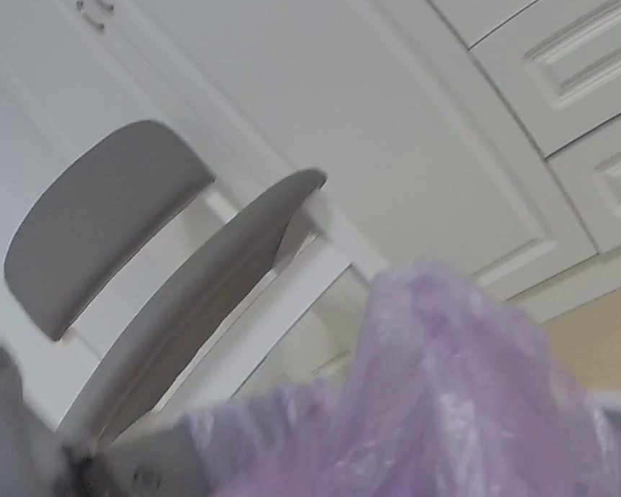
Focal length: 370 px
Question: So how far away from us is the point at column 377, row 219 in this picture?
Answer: 64.9 cm

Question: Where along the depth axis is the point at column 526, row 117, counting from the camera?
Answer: 45.8 cm

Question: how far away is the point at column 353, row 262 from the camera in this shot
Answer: 34.8 cm

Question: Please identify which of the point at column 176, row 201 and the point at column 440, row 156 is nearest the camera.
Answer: the point at column 440, row 156

